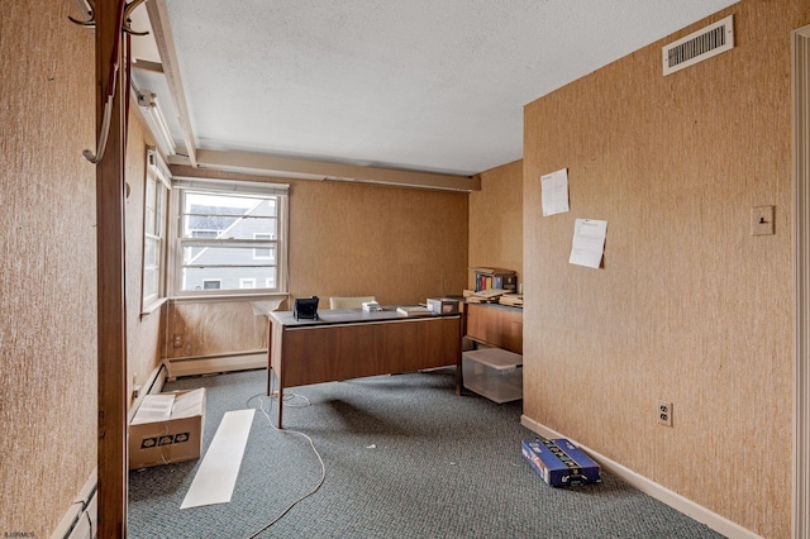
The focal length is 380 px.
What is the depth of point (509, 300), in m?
3.996
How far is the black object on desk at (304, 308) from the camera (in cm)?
304.9
